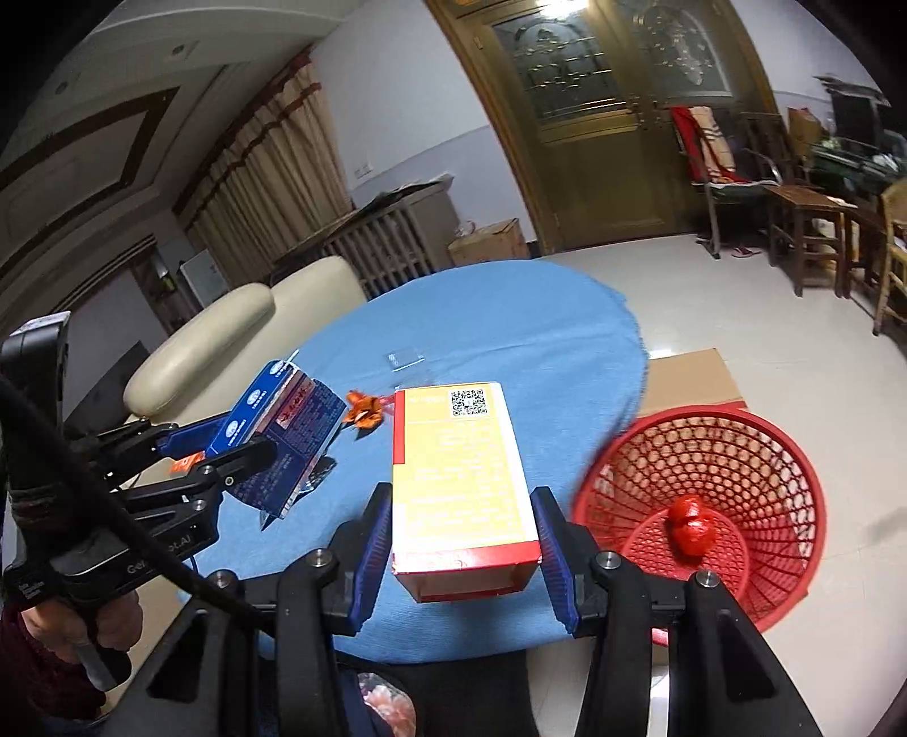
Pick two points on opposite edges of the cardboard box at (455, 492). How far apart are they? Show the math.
Actual span ≈ 4.3 cm
Edges: (392, 496), (526, 488)
Span in pixels = √((526 − 392)² + (496 − 488)²) = 134 px
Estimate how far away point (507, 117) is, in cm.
189.0
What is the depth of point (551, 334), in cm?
42.4
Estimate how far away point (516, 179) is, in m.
2.202
